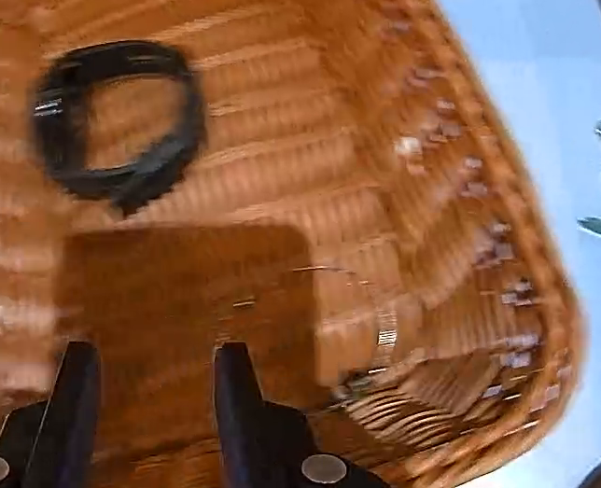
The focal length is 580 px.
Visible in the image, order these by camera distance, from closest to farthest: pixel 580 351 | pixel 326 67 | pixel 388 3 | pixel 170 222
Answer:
pixel 580 351
pixel 388 3
pixel 170 222
pixel 326 67

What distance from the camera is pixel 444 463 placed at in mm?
150

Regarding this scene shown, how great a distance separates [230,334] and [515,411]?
10.6cm

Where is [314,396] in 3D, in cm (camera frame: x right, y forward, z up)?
(0.7, 20.5, -5.5)

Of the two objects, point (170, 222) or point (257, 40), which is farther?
point (257, 40)

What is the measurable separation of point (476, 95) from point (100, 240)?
15.2 centimetres

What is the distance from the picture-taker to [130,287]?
8.46 inches

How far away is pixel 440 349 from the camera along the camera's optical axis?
0.21 metres

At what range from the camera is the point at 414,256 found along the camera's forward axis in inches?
8.47

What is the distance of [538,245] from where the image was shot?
0.553ft

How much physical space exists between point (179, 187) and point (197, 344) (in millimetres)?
64

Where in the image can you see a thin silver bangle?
[366, 323]

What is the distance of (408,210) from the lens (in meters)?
0.21

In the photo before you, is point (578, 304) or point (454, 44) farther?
point (454, 44)

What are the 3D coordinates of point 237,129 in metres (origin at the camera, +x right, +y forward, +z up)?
(-0.025, 0.234, 0.047)

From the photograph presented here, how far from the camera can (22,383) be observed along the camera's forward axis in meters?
0.17

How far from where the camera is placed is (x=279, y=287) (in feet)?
0.71

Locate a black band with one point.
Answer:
(118,127)

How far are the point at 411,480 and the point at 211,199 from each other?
0.13 metres
